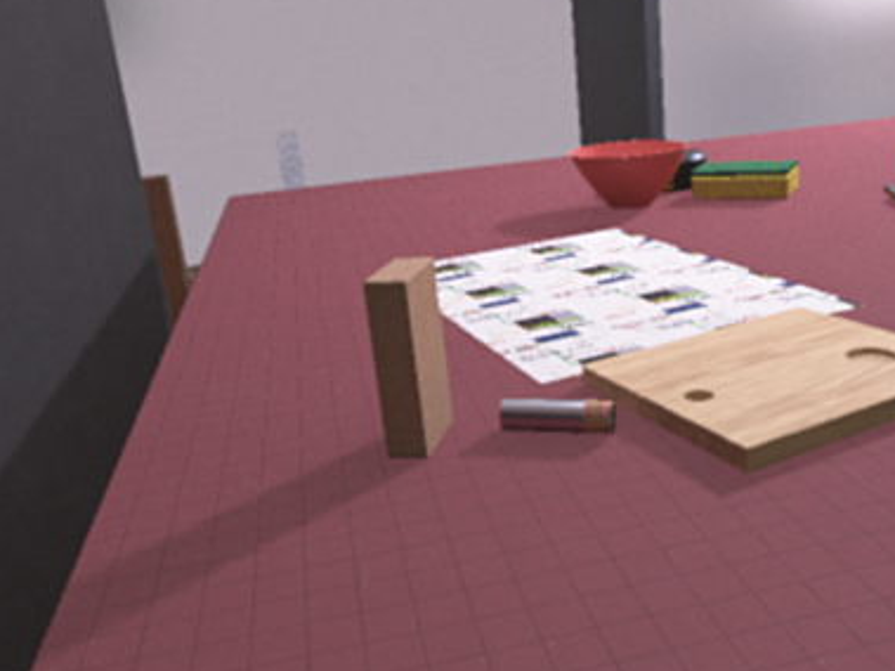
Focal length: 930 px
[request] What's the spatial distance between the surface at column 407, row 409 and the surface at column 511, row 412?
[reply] 1.9 inches.
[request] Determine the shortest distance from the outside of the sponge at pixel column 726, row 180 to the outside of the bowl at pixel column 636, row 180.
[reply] 0.6 inches.
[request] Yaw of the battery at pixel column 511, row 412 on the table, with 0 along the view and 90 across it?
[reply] 68°.
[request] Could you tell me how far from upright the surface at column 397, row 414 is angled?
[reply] 0°.
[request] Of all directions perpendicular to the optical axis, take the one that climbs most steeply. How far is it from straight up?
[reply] 18°.
